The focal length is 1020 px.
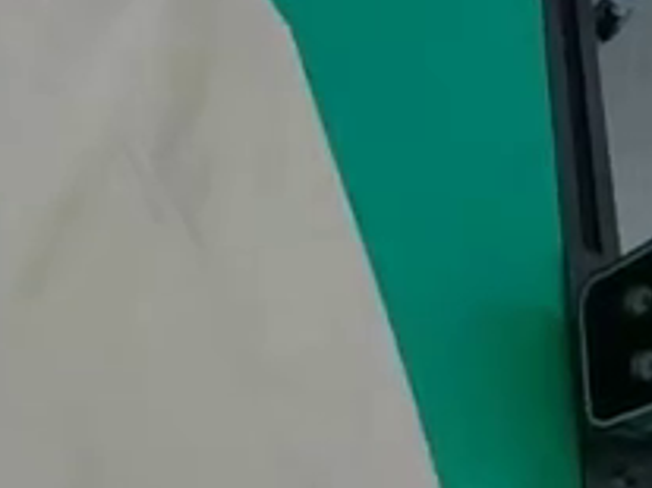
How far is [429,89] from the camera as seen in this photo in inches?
13.02

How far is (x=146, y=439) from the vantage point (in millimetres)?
237

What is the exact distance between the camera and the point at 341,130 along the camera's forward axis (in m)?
0.311

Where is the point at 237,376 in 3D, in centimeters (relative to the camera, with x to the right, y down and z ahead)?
(-2.2, 3.3, 25.1)

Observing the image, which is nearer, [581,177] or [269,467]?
[269,467]

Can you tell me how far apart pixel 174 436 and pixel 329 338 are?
1.96 inches

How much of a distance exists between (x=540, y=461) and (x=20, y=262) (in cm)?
14.8

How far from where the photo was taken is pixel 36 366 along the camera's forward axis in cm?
23.5

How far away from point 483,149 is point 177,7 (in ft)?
0.334

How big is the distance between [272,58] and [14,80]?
3.03 inches

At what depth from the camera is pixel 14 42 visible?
0.272m

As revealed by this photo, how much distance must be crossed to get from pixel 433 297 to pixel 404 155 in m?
0.046

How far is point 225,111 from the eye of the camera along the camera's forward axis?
290 millimetres

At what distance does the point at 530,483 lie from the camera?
0.917 feet

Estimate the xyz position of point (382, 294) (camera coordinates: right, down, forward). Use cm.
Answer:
(1.4, 1.4, 28.9)

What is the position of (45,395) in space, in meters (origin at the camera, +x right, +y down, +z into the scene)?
(-0.066, 0.035, 0.233)

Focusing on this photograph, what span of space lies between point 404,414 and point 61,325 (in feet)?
0.300

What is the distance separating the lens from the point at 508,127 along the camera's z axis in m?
0.336

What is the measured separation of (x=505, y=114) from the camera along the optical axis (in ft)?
1.109
